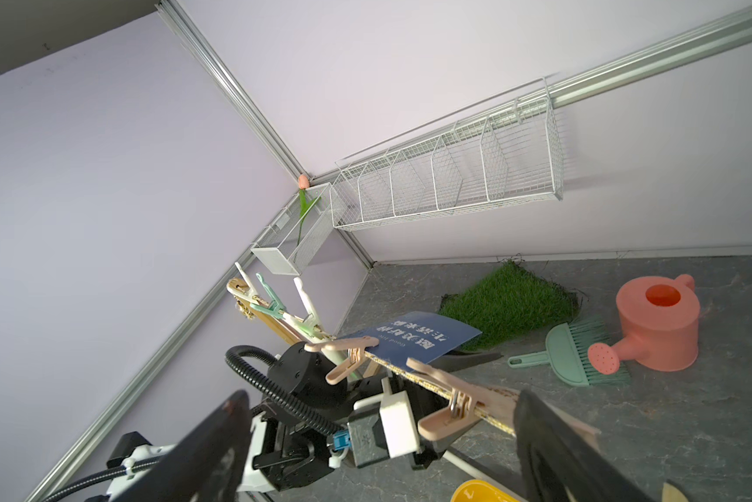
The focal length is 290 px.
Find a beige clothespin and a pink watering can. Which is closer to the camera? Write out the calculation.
Beige clothespin: pixel (355, 344), depth ≈ 27.0 cm
Pink watering can: pixel (658, 305), depth ≈ 47.0 cm
Comparison: 27.0 < 47.0
Closer to the camera: beige clothespin
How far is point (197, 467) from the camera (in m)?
0.069
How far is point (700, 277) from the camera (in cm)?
54.0
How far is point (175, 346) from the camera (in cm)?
70.1
